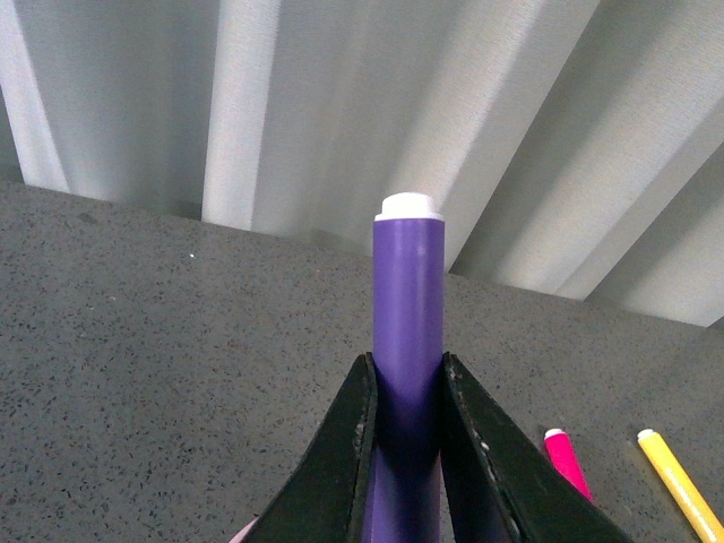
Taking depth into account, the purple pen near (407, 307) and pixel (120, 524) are twenty centimetres apart.
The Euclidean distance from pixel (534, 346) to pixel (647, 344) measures fifteen centimetres.
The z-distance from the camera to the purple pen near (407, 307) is nine centimetres.
